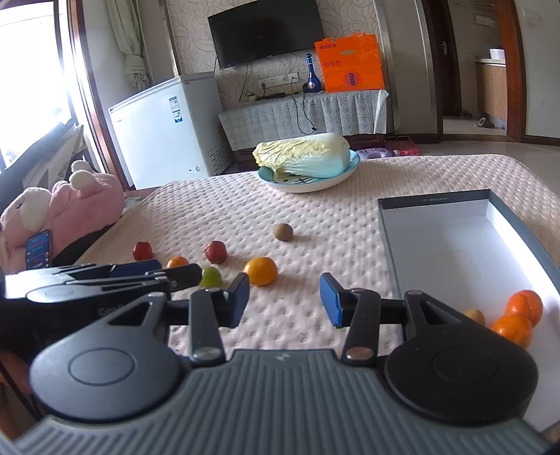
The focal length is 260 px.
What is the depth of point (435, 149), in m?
1.81
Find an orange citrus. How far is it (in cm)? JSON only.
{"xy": [261, 271], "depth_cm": 27.3}
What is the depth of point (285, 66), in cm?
190.2
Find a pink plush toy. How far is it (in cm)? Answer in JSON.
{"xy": [78, 207], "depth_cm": 42.1}
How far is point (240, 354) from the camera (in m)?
0.06
